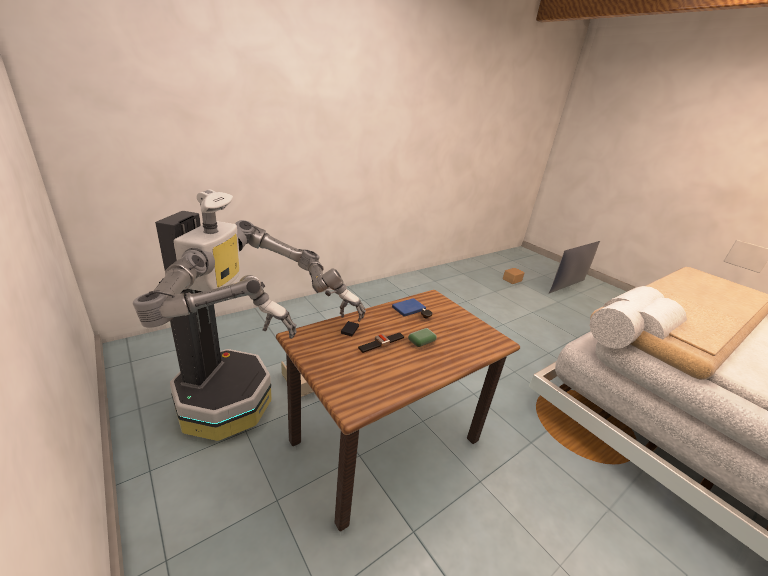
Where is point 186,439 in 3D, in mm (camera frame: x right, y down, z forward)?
(-1151, 883, 2122)

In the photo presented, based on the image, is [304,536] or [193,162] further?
[193,162]

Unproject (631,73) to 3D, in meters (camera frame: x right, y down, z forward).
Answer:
(2.808, -2.434, 4.132)

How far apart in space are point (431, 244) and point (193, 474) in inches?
131.92

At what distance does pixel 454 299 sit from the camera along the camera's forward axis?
3.949m

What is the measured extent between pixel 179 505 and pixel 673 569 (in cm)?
244.0

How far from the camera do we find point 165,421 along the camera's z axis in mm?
2214

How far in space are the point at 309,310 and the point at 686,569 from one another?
2.993 m

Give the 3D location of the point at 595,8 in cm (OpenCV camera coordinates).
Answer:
(197.6, -261.2, 340.3)

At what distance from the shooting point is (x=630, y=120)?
13.880ft

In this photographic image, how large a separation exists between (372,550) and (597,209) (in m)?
4.694

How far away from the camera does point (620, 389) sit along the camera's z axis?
84.51 inches

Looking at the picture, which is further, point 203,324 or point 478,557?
point 203,324

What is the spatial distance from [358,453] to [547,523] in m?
1.070

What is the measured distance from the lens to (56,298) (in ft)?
5.701

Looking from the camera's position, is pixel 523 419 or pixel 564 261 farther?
pixel 564 261

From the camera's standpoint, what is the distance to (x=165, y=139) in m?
2.434

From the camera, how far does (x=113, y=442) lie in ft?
6.749

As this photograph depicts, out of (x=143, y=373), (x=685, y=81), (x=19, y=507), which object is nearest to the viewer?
(x=19, y=507)

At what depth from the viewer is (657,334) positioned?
202.0 centimetres

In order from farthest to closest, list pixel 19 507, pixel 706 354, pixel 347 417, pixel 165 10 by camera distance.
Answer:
pixel 165 10 → pixel 706 354 → pixel 347 417 → pixel 19 507

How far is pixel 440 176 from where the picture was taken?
4047 mm

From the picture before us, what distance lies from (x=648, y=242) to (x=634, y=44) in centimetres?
221.7
